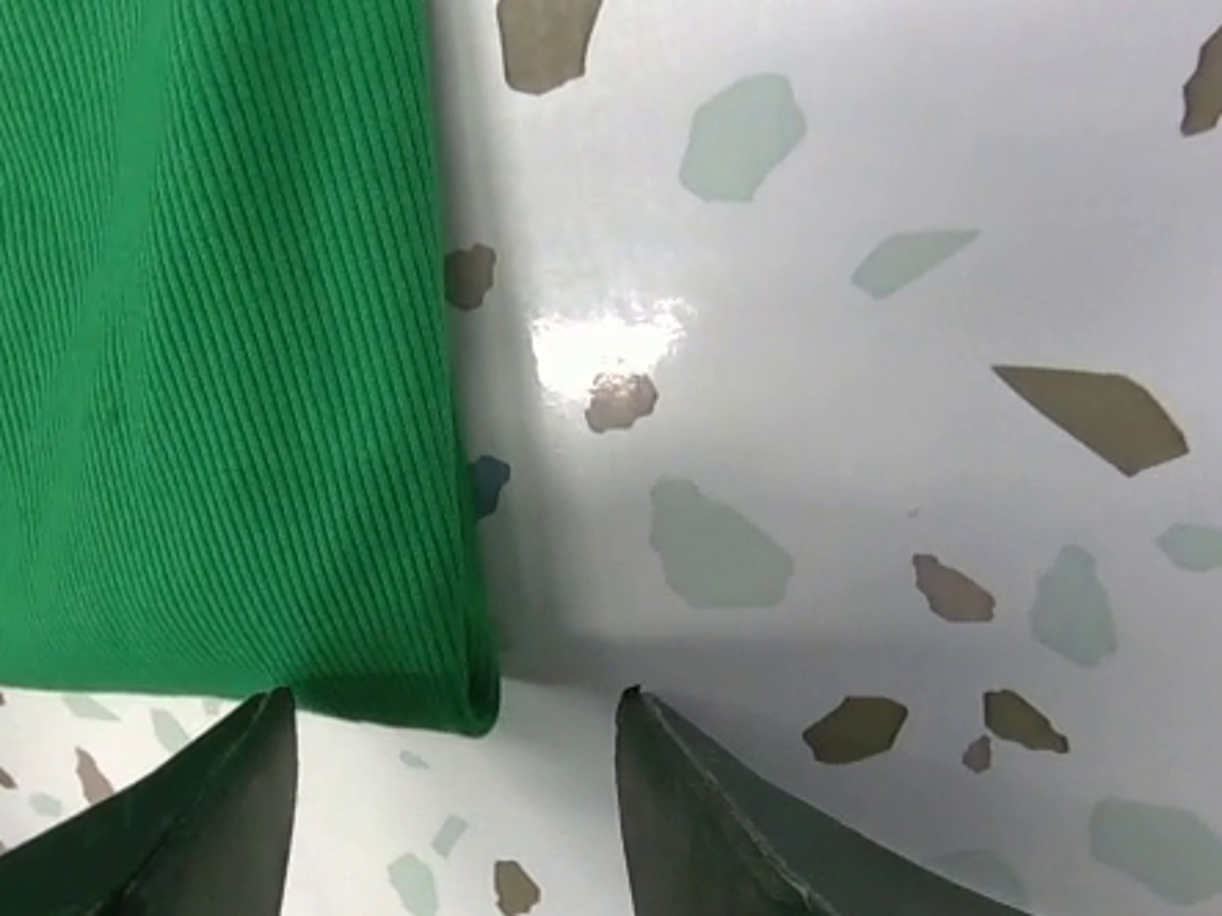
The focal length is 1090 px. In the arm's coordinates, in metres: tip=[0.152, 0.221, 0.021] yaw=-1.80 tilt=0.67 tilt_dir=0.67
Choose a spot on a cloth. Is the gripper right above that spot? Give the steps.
Cloth: at (6, 249)
Where the gripper would land: (459, 718)
Offset right in the picture ≈ -0.072 m
Offset up in the picture ≈ 0.057 m
Picture right, in the arm's axes = (cos(yaw), sin(yaw)) = (cos(-1.80), sin(-1.80)) = (-0.227, -0.974)
Picture up, in the arm's axes = (-sin(yaw), cos(yaw)) = (0.974, -0.227)
Move = offset right × picture right + offset up × picture up = -0.072 × (-0.227, -0.974) + 0.057 × (0.974, -0.227) = (0.072, 0.057) m
Goal = tip + move = (0.152, 0.221) + (0.072, 0.057) = (0.224, 0.278) m
Distance to move = √(0.072² + 0.057²) = 0.092 m
Lined up (within 0.02 m)? 0.092 ≥ 0.02, so no
